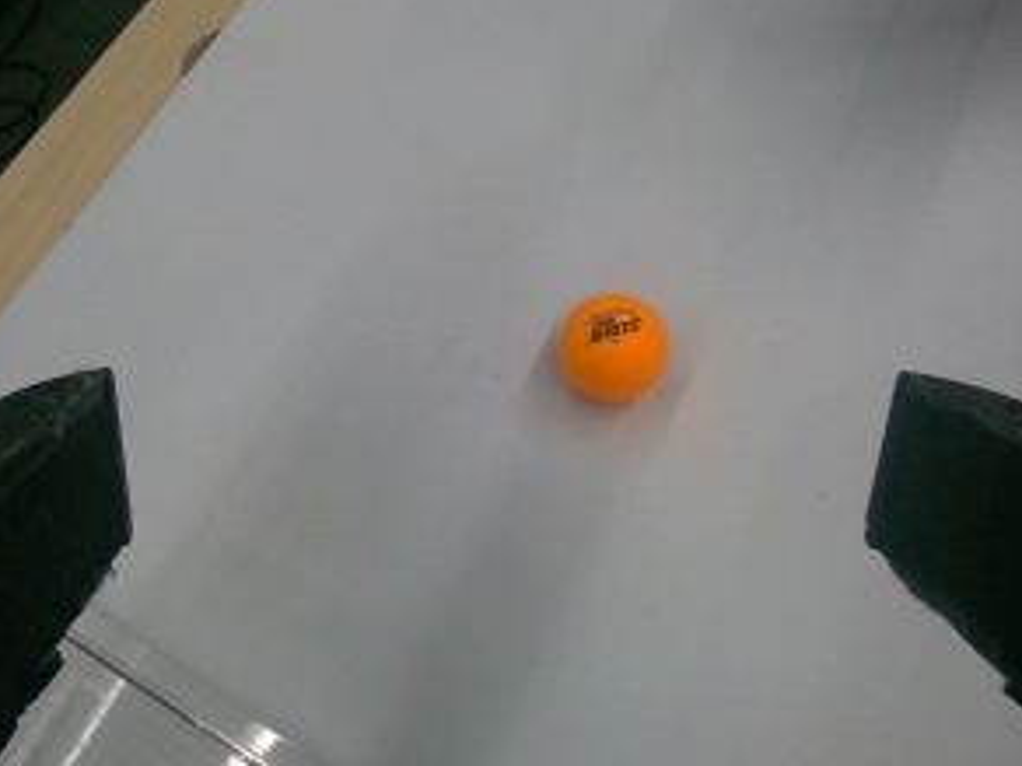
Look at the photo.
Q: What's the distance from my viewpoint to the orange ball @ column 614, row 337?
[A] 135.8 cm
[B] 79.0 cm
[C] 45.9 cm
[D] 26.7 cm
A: D
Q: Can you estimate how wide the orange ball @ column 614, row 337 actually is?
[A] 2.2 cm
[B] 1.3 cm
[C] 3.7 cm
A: C
